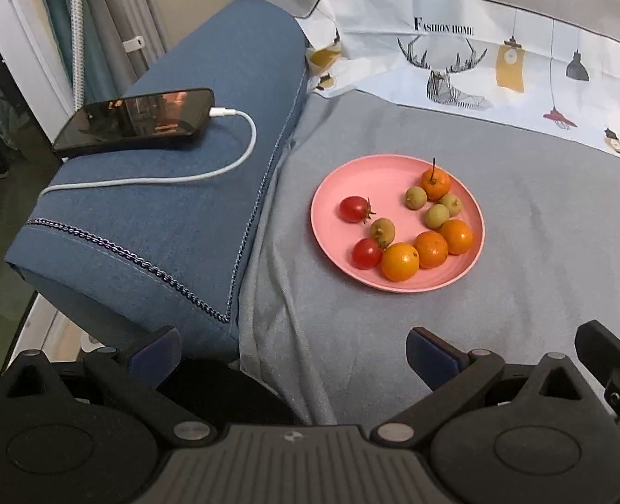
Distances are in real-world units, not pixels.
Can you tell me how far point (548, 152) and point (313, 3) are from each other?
0.489 meters

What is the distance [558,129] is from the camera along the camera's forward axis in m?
0.487

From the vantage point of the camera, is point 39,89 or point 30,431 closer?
point 30,431

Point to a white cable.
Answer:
(193, 178)

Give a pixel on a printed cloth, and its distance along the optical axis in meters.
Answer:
(491,59), 0.551 meters

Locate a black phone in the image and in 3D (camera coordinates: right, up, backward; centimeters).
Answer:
(137, 120), at (-15.8, 12.0, -27.4)

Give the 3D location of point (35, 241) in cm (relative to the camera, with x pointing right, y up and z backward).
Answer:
(-21.5, 0.7, -21.0)

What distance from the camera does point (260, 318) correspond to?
324 mm

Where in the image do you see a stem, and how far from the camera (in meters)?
(433, 168), 0.400 meters

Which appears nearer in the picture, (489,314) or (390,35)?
(489,314)

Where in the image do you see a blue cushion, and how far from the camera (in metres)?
(174, 223), 0.250 metres

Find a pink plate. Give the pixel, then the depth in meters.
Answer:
(351, 181), 0.429 meters

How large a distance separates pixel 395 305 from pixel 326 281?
75mm

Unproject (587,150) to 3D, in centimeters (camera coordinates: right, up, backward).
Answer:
(50.3, 17.9, -45.8)

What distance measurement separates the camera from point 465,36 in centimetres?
53.0

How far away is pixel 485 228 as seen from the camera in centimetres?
38.9

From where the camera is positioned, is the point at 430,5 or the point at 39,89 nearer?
the point at 430,5

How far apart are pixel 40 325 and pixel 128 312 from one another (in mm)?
910

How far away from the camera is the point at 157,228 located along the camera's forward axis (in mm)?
240

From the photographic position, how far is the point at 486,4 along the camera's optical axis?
480mm

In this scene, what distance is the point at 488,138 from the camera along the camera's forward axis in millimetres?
485

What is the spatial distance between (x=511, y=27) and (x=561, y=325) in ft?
1.871

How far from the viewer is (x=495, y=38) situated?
520mm
